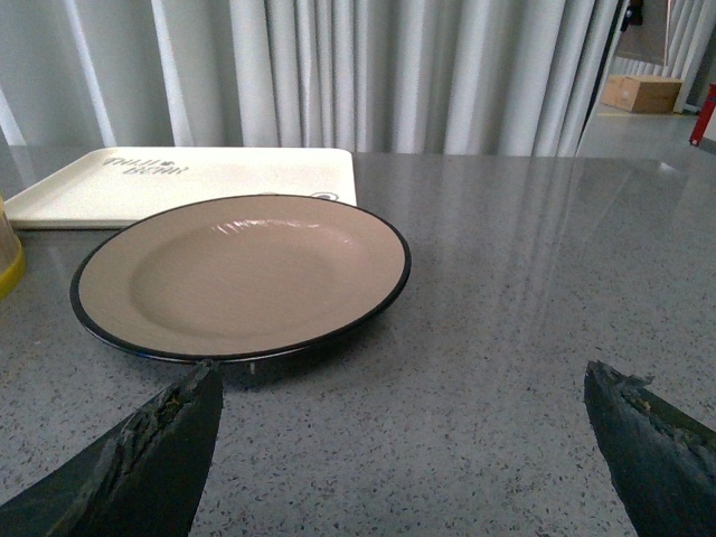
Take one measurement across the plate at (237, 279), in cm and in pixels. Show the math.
Physical size: about 21.1 cm
Edges: (70, 297), (409, 259)
Size in the image = sqrt((409 - 70)^2 + (297 - 259)^2) = 341 px
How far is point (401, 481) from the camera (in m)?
0.21
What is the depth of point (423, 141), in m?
0.74
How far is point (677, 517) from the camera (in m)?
0.07
